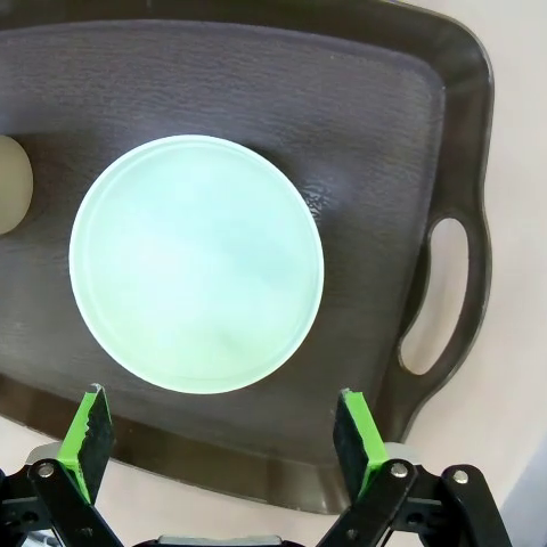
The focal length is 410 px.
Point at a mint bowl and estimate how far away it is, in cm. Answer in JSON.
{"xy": [195, 262], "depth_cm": 21.6}
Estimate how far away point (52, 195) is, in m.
0.240
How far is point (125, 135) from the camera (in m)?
0.221
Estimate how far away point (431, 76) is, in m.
0.180
